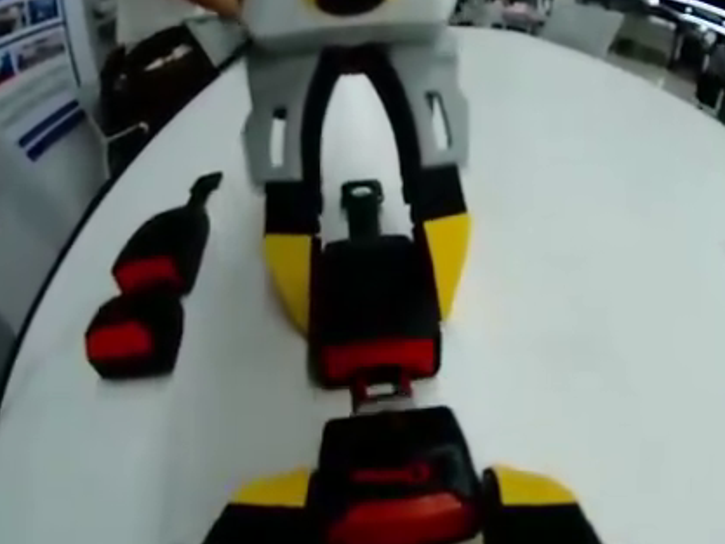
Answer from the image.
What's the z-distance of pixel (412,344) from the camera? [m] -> Approximately 0.130 metres.
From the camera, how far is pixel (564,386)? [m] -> Approximately 0.136 metres.
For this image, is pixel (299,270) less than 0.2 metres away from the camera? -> Yes.
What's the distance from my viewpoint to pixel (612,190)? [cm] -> Approximately 25.3 centimetres.
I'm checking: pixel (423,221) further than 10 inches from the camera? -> No.
